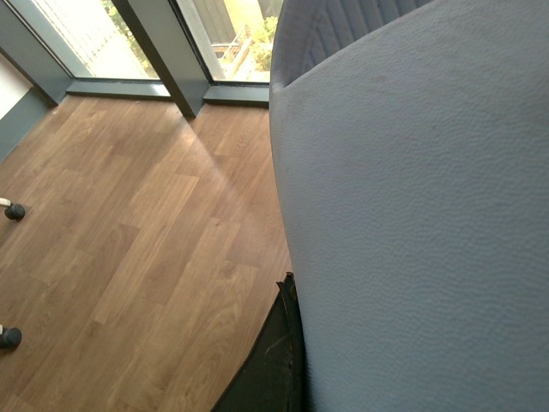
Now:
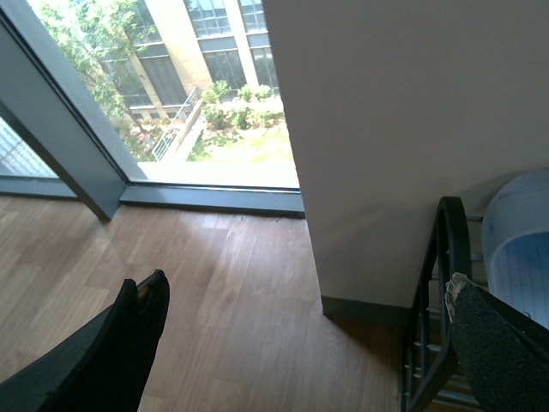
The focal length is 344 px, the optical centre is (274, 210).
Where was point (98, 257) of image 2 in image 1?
[184, 150]
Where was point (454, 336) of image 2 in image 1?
on the gripper
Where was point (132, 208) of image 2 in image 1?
[215, 106]
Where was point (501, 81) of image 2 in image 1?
out of view
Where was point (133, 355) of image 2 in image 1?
on the gripper
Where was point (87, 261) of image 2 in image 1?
[175, 153]
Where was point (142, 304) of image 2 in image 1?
on the gripper
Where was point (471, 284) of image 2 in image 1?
on the gripper
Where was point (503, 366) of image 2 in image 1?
on the gripper
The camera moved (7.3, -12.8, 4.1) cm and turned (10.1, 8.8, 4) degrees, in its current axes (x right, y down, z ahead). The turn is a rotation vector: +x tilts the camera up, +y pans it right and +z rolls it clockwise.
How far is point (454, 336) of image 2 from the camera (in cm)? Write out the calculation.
In image 1: it moves with the camera, so can't triangulate
Depth ≈ 9.5 cm
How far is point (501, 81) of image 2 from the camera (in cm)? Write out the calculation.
In image 1: out of view, so can't triangulate
Depth ≈ 31.2 cm
